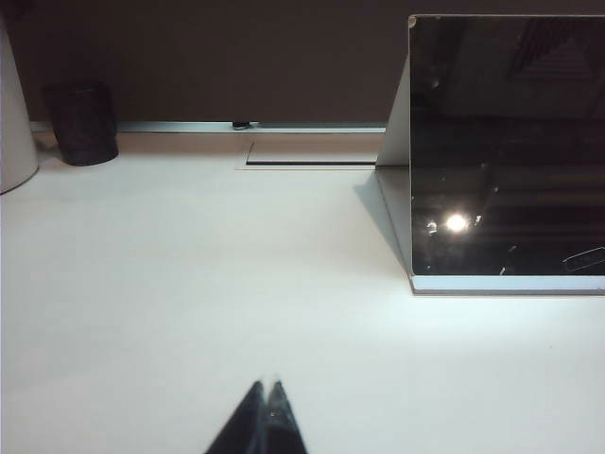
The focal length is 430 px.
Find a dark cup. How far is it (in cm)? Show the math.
Location: (80, 109)
Edges: (74, 83), (89, 165)
Span in pixels = sqrt((89 - 74)**2 + (165 - 83)**2) = 83 px
Physical span ~ 10.4 cm
Distance from the camera = focal length * physical span / span in pixels = 430 * 10.4 / 83 = 53.9 cm
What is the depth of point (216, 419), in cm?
25.2
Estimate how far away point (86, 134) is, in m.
0.55
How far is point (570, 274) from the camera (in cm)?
37.3
